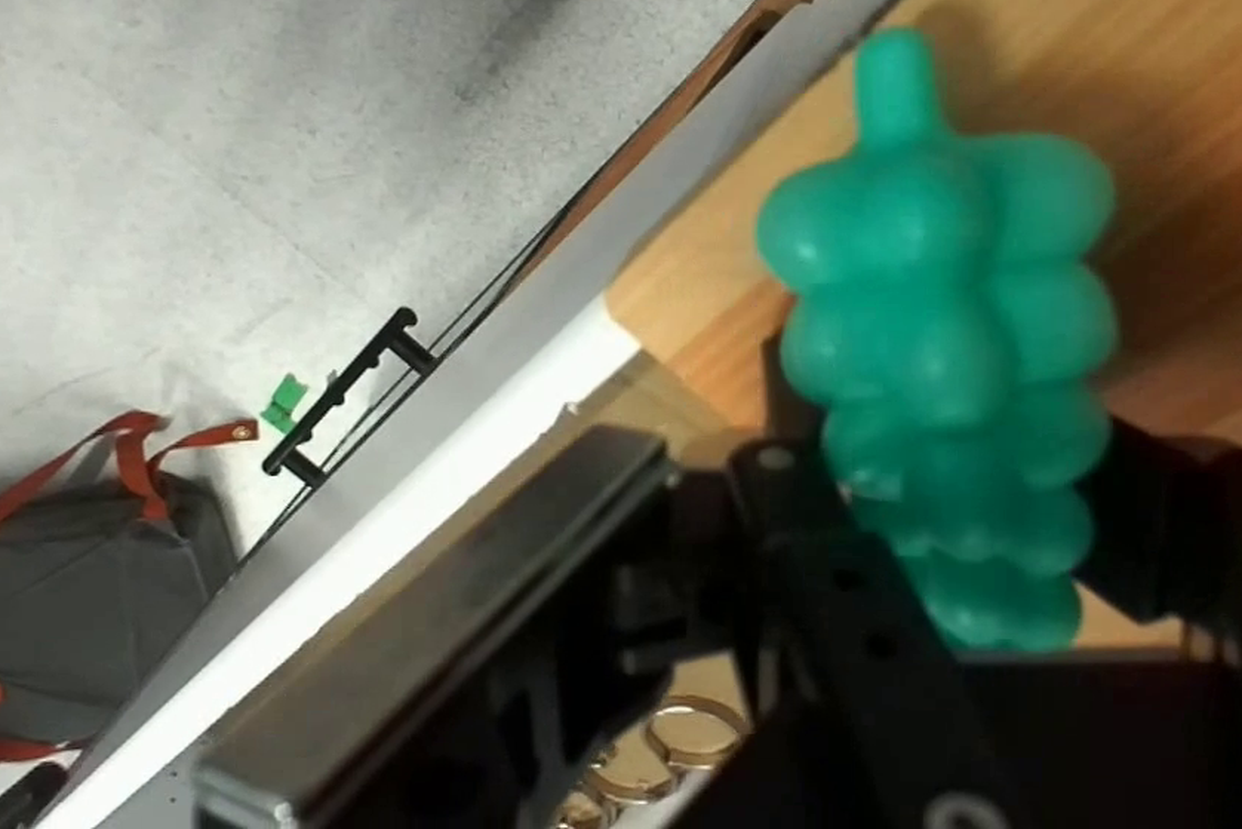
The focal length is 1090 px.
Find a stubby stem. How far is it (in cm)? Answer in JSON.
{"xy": [898, 86], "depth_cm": 13.4}
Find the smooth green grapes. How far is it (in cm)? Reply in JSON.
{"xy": [946, 340], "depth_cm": 12.5}
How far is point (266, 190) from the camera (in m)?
0.957
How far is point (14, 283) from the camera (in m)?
1.078
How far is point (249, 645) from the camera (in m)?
0.317
